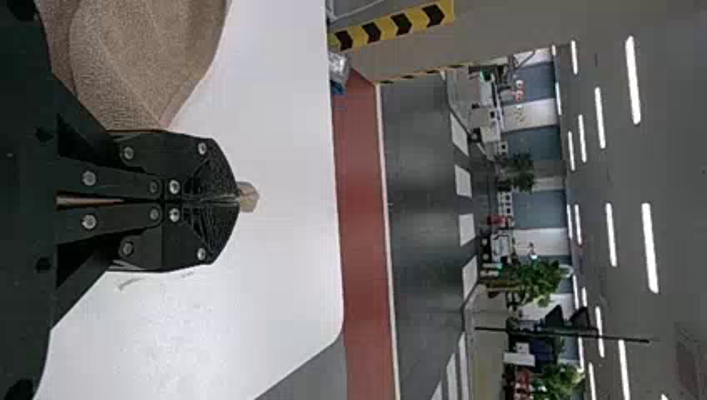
| point [639, 225] depth estimate | 5.5 meters. |
| estimated depth of point [320, 234] | 0.5 meters. |
| direct distance point [424, 352]–point [687, 204] | 3.3 meters. |
| point [639, 225] distance from point [279, 49] | 6.7 meters. |
| point [687, 204] distance from lens | 3.9 meters. |
| point [212, 82] z-depth | 0.4 meters. |
| front-most of point [279, 49], point [376, 310] | Point [279, 49]. |
